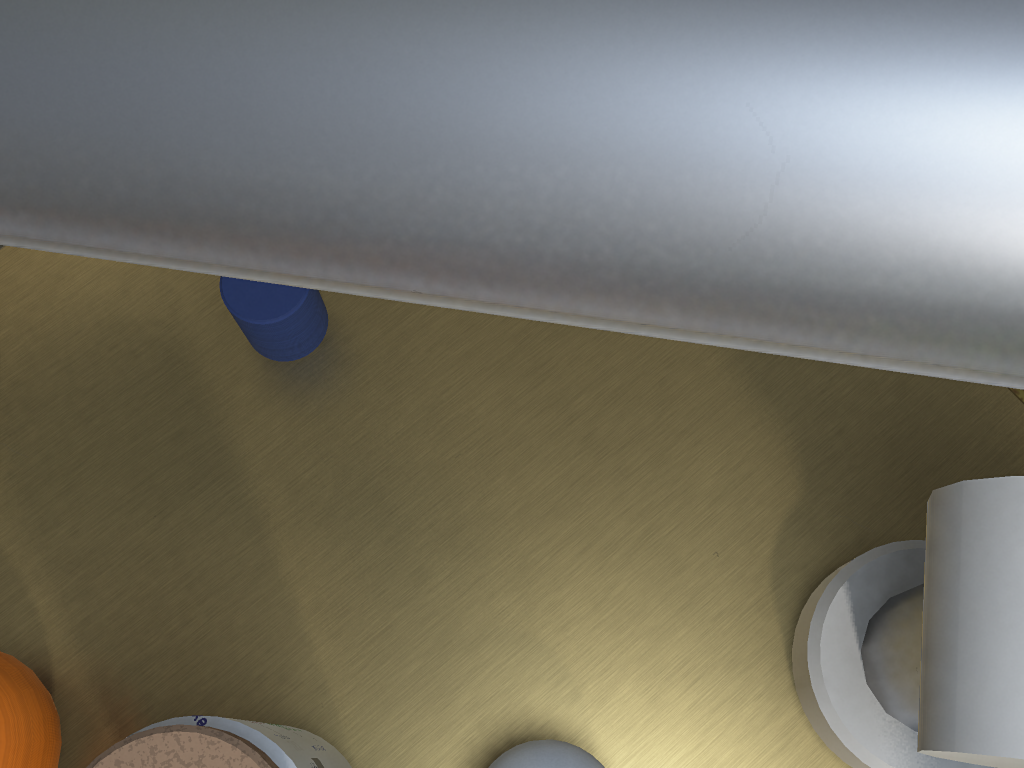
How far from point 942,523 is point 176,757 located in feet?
0.785

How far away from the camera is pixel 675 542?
19.75 inches

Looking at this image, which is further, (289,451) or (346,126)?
(289,451)

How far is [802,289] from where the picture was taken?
0.120 m

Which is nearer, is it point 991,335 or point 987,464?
point 991,335

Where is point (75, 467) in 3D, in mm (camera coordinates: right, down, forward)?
(-192, 37, 513)

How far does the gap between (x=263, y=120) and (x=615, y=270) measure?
41 millimetres

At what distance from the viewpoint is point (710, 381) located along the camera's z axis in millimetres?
524

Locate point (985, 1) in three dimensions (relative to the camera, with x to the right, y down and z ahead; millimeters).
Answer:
(43, -35, 107)

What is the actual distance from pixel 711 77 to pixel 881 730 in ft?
1.275

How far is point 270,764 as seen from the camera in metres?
0.342

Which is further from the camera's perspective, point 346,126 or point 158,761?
point 158,761

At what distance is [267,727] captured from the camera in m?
0.392

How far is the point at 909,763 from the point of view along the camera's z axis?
440 mm

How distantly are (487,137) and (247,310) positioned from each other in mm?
378

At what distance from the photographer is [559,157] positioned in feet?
0.387

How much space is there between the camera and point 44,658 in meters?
0.488
